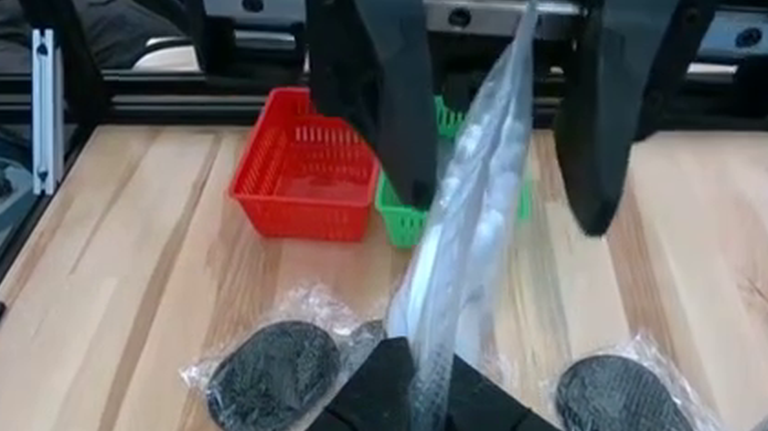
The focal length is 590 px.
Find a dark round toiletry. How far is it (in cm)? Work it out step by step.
Pixel: (273, 380)
Opposite edges: (223, 429), (322, 329)
Apparent size = √((322 − 223)² + (429 − 329)²) = 141 px
Real size ≈ 9.6 cm
Distance from the camera = focal length × real size ÷ apparent size = 590 × 9.6 ÷ 141 = 40.2 cm
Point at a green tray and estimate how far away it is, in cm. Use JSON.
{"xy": [399, 231], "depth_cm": 46.5}
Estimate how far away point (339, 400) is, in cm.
7.8
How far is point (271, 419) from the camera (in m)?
0.388
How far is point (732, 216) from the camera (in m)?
0.494
